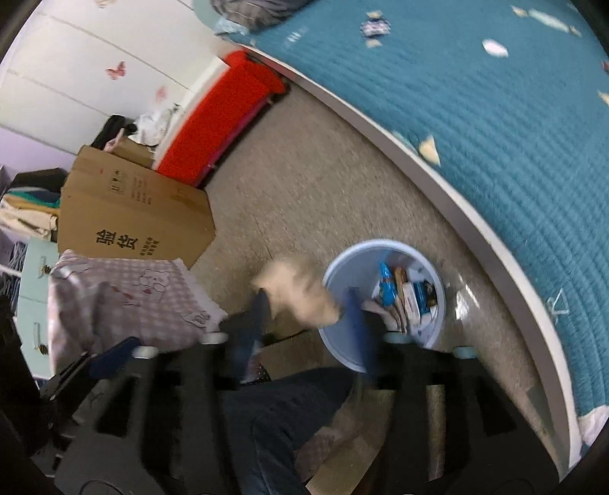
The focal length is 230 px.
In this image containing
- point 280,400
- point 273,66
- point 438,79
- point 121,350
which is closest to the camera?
point 121,350

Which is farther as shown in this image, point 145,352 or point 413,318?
point 413,318

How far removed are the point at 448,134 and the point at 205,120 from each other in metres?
1.139

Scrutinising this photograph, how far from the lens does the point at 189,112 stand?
3.174 ft

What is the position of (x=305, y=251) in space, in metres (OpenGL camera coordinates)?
(-0.002, -0.058, -0.824)

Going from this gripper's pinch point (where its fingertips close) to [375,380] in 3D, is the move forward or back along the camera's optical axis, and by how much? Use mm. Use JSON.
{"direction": "back", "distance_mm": 67}

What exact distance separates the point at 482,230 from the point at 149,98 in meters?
1.612

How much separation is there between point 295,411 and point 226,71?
1.256 m

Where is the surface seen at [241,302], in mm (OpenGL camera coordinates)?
(-279, -289, -952)

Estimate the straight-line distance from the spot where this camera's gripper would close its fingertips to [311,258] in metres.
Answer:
0.679

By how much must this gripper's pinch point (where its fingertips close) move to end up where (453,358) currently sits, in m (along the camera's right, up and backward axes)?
(0.052, -0.008, 0.066)

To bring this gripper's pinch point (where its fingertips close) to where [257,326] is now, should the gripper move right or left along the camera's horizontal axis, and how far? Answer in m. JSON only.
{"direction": "left", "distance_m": 0.021}

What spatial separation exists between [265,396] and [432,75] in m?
0.530

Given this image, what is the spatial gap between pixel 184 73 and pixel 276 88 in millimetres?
598

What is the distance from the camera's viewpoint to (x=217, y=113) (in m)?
1.014

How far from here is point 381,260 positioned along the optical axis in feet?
1.700

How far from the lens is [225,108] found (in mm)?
1012

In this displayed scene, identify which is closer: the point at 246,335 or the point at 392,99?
the point at 246,335

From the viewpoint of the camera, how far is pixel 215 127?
42.03 inches

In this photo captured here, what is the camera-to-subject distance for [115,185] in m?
0.764

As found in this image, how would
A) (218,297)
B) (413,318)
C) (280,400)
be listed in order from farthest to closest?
(218,297) > (413,318) > (280,400)

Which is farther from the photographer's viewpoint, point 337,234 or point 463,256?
point 337,234

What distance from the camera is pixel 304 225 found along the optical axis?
0.852 m

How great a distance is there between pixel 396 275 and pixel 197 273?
1.065 meters

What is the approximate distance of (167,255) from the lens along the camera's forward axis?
108.6cm

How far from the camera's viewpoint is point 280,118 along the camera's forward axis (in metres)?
1.091

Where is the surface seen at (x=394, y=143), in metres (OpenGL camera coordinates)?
(0.123, 0.128, -0.295)
